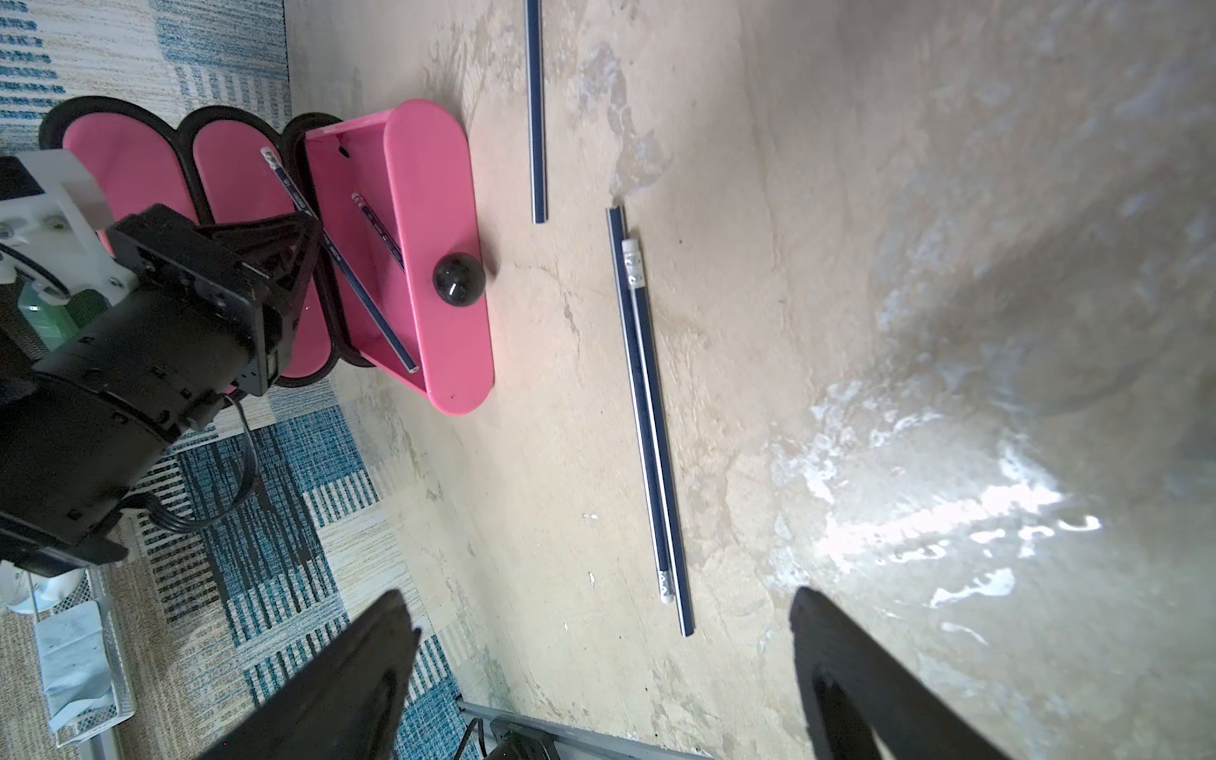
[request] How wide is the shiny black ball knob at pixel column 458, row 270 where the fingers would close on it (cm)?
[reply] 3.0 centimeters
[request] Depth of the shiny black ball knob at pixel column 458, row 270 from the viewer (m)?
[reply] 0.253 meters
